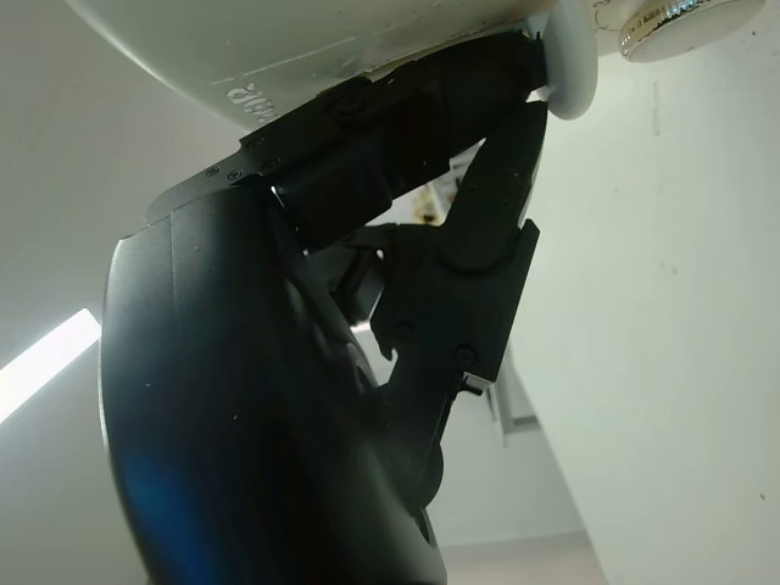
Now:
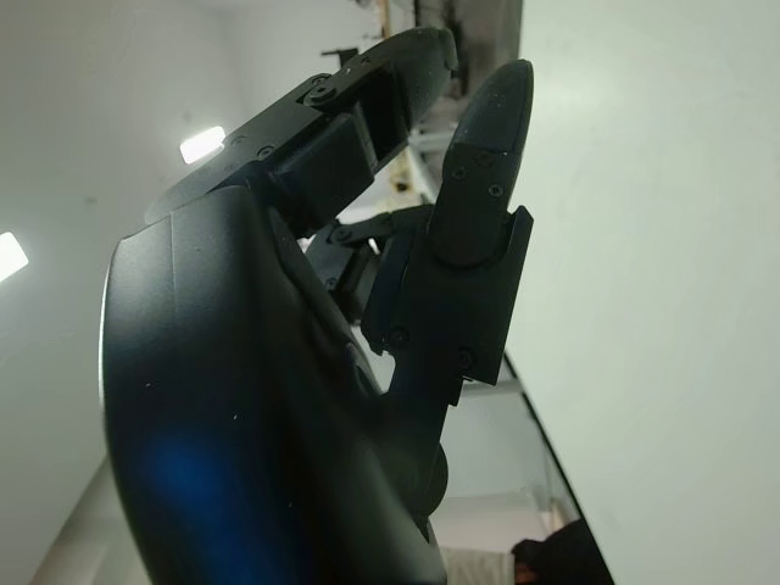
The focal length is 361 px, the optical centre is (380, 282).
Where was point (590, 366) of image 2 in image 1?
[539, 475]
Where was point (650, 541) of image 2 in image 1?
out of view
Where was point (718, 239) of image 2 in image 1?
[561, 391]
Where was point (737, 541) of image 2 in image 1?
out of view
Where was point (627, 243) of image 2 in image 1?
[517, 365]
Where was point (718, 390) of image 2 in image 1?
[612, 543]
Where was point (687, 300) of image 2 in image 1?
[566, 440]
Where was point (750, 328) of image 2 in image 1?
[607, 491]
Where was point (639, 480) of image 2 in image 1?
out of view
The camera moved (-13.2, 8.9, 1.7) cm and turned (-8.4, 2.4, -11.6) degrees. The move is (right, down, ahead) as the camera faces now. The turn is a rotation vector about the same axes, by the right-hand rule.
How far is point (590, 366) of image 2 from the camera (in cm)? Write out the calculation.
Match in image 1: (539, 475)
Lens distortion: small
With the camera's turn undone = (539, 475) rotated by (8.4, -2.4, 11.6) degrees = (478, 433)
Disparity in x = 478 − 590 = -112 px
Pixels from centre = 478 − 380 = 98 px
Depth = (focal length × move right − pixels from centre × move ahead) ÷ disparity = (361 × (-13.2) − 98 × 1.7) ÷ (-112) = (-4765.2 − 166.6) ÷ (-112) = -4931.8 ÷ (-112) = 44.0 cm
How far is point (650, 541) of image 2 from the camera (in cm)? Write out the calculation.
Match in image 1: out of view, so can't triangulate
Estimated depth ≈ 35.3 cm
